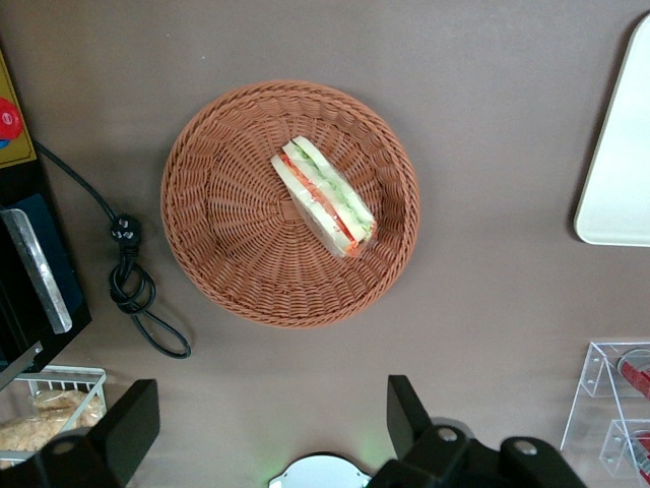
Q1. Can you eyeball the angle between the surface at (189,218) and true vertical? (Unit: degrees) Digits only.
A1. 34

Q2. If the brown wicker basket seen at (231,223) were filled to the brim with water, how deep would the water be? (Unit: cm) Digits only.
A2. 4.6

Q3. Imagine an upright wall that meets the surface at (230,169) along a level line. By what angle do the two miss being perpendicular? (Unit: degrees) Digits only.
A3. 8

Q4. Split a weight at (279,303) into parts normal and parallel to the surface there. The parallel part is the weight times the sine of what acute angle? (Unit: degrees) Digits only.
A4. 55

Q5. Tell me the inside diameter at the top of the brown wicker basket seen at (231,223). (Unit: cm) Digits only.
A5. 26.9

